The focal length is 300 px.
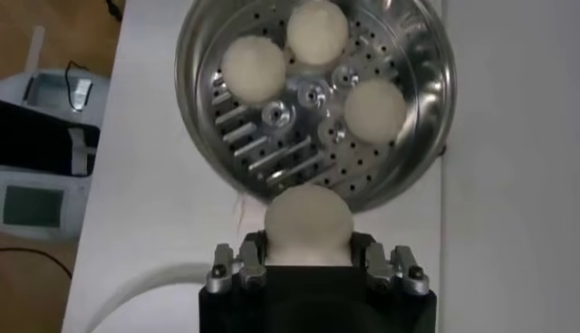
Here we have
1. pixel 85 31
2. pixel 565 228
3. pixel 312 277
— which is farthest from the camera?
pixel 85 31

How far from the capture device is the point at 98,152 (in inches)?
18.93

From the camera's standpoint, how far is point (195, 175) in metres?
0.492

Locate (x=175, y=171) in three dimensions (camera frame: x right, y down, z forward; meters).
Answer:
(-0.193, 0.002, 0.490)

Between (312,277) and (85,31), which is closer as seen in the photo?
(312,277)

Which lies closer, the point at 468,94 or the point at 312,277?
the point at 312,277

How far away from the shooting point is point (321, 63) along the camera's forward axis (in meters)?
0.370

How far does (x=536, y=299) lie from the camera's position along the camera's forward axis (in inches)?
13.87

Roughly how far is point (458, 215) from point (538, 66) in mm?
247

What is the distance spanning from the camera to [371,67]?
385 mm

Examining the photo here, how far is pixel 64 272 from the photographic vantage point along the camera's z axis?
1.122 m

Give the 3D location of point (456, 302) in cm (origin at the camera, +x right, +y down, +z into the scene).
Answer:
(26.4, 21.5, 48.3)

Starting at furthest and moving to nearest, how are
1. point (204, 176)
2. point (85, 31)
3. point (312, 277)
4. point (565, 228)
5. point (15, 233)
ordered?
point (85, 31)
point (15, 233)
point (204, 176)
point (565, 228)
point (312, 277)

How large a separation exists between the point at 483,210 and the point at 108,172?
0.587 meters

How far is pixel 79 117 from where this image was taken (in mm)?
973

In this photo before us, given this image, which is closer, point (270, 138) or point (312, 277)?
point (312, 277)

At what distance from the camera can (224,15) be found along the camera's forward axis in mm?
358

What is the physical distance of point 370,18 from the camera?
1.275 ft

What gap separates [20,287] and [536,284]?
1.528 m

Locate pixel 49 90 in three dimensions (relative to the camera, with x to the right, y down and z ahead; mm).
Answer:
(-851, -276, 1039)

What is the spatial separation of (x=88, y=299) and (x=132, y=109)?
30.3 cm

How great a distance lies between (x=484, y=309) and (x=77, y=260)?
609 mm

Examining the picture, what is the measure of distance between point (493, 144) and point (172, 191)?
498 mm
